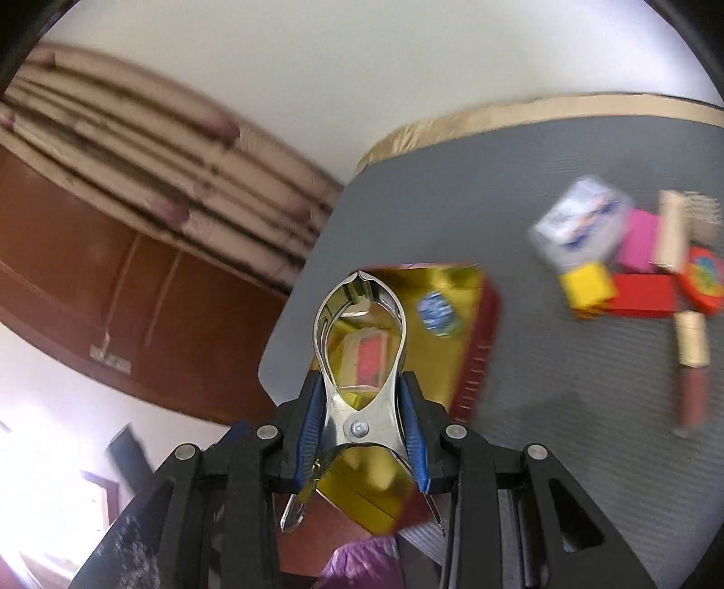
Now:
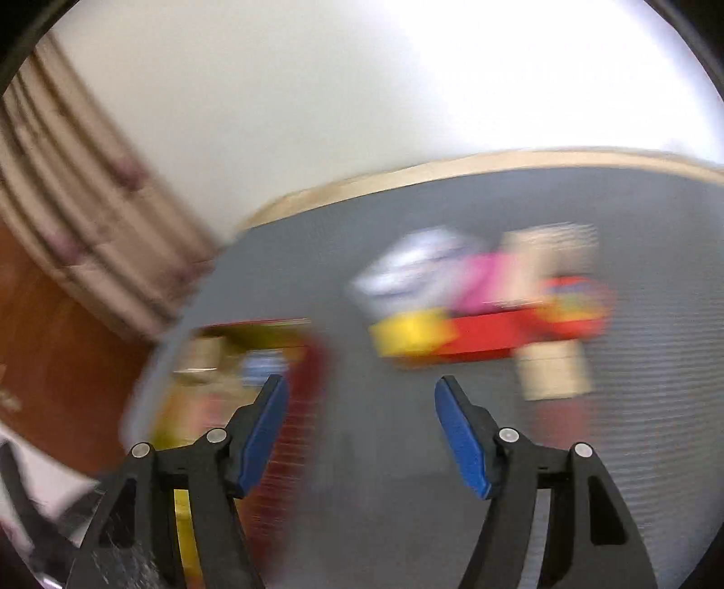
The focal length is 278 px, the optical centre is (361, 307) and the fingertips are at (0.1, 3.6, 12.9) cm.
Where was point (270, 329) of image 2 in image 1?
[442, 272]
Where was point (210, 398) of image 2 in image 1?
[374, 342]
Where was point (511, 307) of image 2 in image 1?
[673, 271]
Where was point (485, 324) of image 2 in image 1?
[651, 284]
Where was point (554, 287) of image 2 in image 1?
[689, 256]
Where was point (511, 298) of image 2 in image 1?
[672, 262]
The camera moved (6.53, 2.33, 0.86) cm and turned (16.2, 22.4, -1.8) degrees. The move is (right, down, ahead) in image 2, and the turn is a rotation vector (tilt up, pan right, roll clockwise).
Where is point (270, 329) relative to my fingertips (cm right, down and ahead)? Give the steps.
In image 1: (442, 272)
Lens distortion: too large to triangulate
Depth by eye ≈ 25.9 cm
Right of the camera ≈ -8.9 cm
Down from the camera ≈ 2.1 cm
From the fingertips = (right, down, depth) − fingertips = (-8.9, 2.1, 25.9) − (0.1, 3.6, 12.9) = (-9.0, -1.5, 13.0) cm
Between the fingers? no
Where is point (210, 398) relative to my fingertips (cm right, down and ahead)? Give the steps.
In image 1: (374, 342)
Lens distortion: too large to triangulate
Depth by eye ≈ 26.6 cm
Right of the camera ≈ -17.0 cm
Down from the camera ≈ 10.2 cm
From the fingertips = (right, down, depth) − fingertips = (-17.0, 10.2, 26.6) − (0.1, 3.6, 12.9) = (-17.1, 6.6, 13.7) cm
Between the fingers? no
